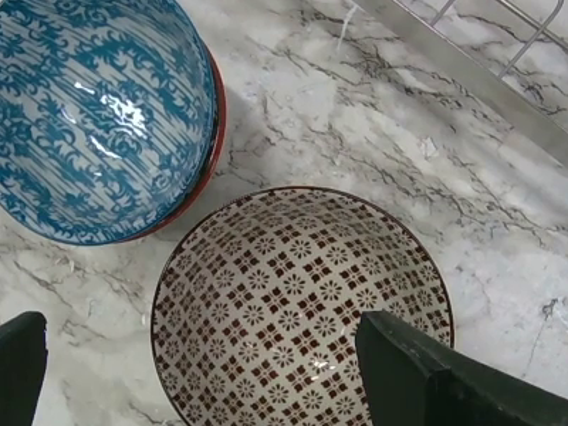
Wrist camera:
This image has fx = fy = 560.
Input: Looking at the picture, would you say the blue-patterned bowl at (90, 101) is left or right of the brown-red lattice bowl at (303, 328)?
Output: left
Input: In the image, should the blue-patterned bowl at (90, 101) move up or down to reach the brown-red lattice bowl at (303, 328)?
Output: down
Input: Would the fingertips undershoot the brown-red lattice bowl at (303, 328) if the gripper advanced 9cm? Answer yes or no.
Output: no
